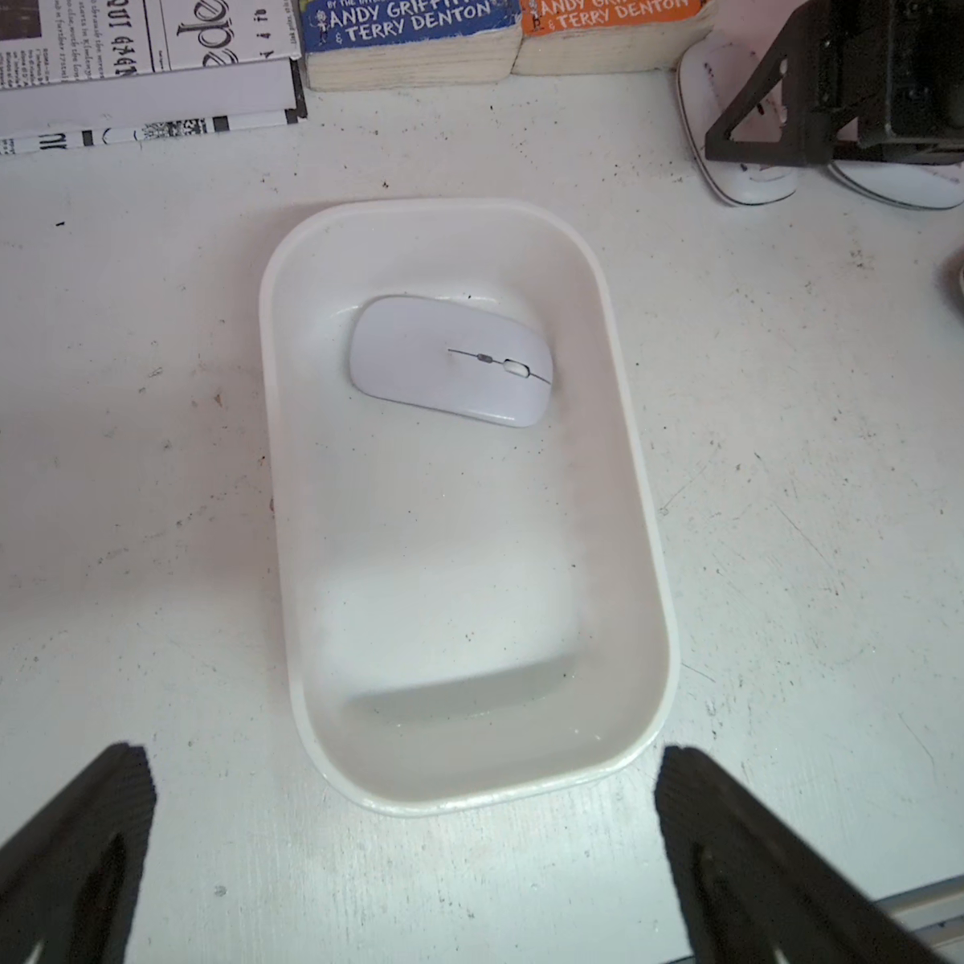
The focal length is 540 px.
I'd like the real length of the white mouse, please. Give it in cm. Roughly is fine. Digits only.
11
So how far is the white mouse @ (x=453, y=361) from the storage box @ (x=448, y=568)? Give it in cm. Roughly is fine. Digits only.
10
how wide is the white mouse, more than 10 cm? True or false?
false
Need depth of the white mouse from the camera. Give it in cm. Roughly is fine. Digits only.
28
